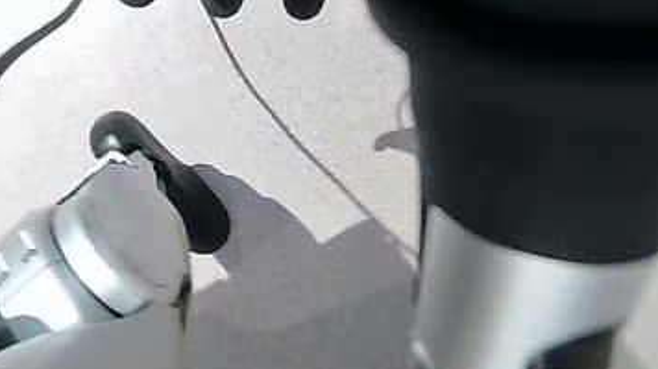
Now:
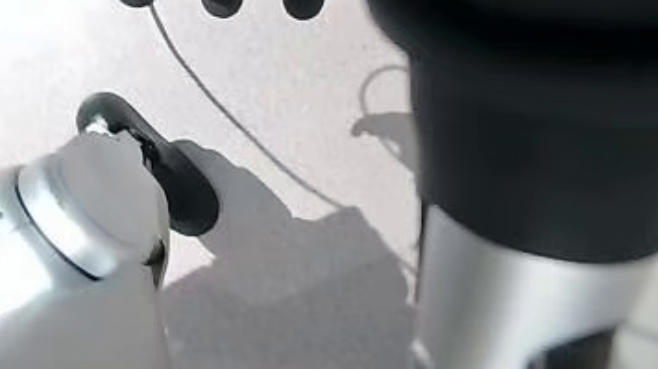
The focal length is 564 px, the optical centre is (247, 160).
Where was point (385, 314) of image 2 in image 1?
[397, 343]
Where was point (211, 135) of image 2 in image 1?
[224, 153]
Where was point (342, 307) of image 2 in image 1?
[353, 334]
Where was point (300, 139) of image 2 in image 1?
[312, 161]
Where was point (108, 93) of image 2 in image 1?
[120, 111]
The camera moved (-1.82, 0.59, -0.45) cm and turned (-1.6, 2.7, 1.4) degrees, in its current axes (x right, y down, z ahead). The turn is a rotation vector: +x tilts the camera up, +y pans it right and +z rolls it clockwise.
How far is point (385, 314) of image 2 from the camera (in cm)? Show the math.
In image 1: (397, 343)
Lens distortion: small
With the camera's turn undone = (397, 343) rotated by (1.6, -2.7, -1.4) degrees = (372, 320)
Shift in x = 372 − 385 = -13 px
Pixels from centre = 372 − 247 = 125 px
Depth = (focal length × move right − pixels from centre × move ahead) ÷ shift = (564 × (-1.82) − 125 × (-0.45)) ÷ (-13) = (-1026.48 − (-56.25)) ÷ (-13) = -970.23 ÷ (-13) = 74.6 cm
